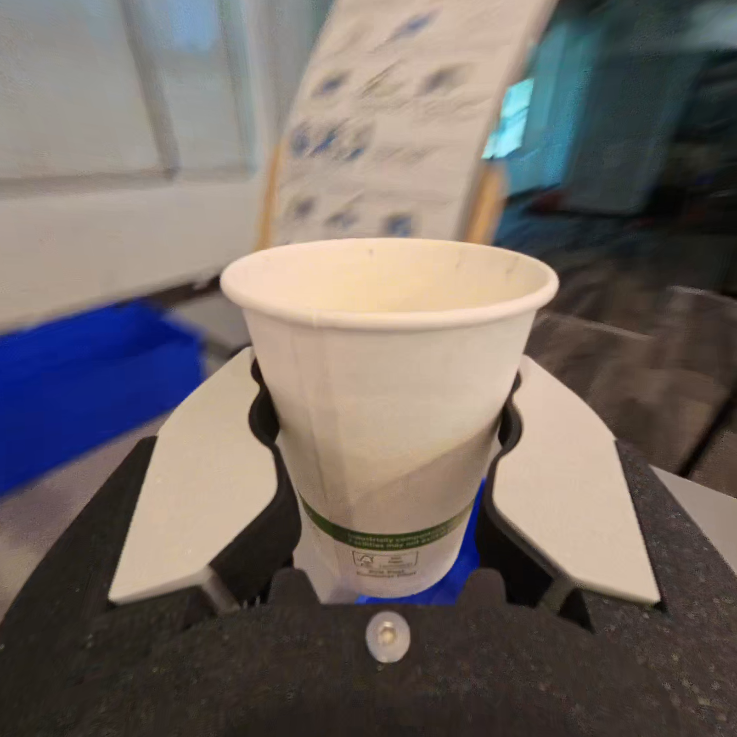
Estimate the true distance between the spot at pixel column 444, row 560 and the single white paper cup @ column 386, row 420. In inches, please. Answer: 2.8 inches
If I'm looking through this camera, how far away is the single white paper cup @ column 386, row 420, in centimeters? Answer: 8.2 centimeters
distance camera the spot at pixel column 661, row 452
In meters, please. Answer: 1.434 meters
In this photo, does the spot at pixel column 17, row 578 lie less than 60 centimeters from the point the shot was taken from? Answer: yep
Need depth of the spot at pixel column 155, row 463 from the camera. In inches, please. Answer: 3.2 inches
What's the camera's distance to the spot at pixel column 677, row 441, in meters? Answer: 1.486 meters
